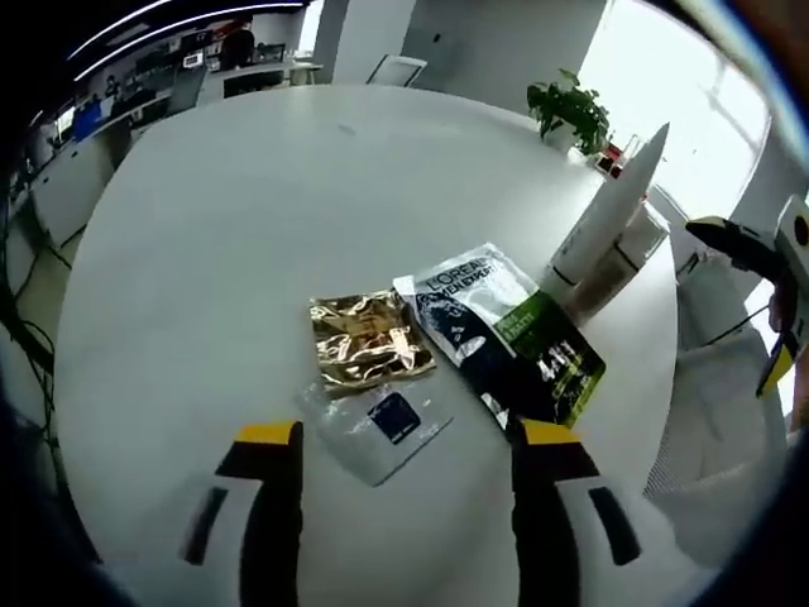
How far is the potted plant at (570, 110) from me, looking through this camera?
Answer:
The camera is 63.2 cm from the potted plant at (570, 110).
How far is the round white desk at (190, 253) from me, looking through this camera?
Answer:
The camera is 15.9 cm from the round white desk at (190, 253).
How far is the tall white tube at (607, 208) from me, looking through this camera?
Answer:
The camera is 13.6 cm from the tall white tube at (607, 208).
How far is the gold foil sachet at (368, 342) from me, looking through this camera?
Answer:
The camera is 15.1 cm from the gold foil sachet at (368, 342).
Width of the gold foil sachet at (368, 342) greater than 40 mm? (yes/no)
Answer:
yes
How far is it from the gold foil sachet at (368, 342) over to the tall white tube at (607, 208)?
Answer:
Roughly 18.1 cm in a straight line.
